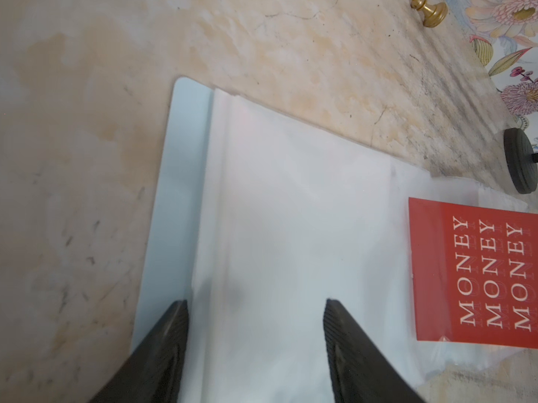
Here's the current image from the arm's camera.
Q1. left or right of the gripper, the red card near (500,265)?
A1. I'm going with right.

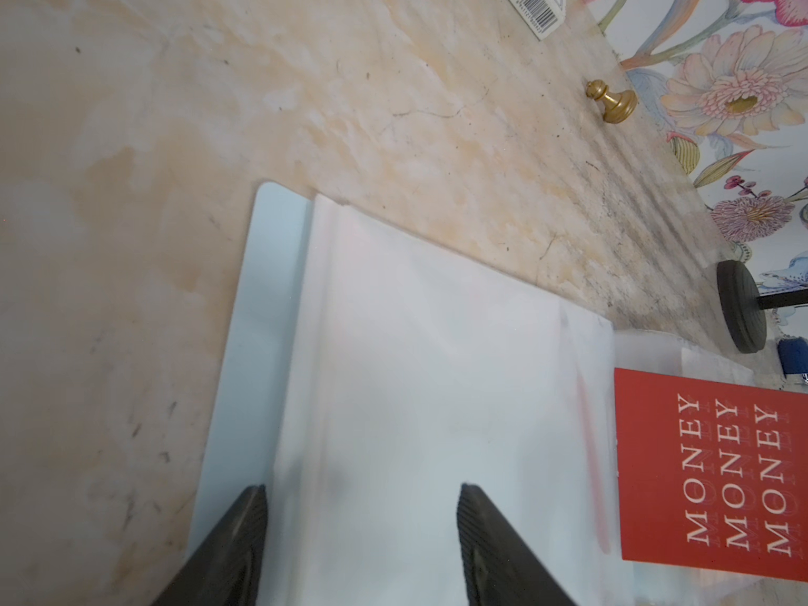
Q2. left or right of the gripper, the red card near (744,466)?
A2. I'm going with right.

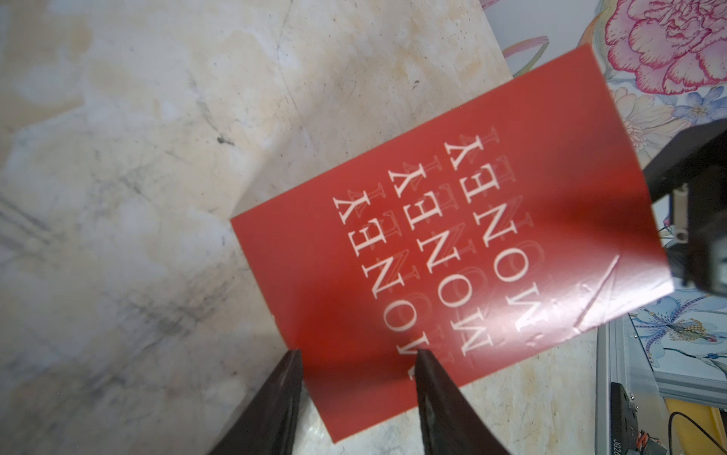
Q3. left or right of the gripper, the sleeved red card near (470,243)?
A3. I'm going with right.

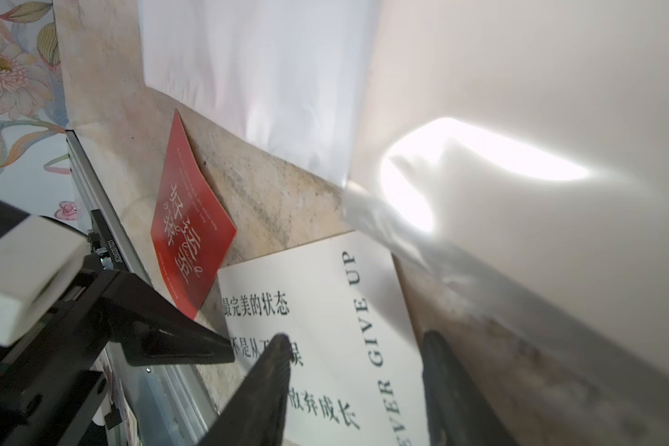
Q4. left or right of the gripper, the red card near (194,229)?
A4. I'm going with left.

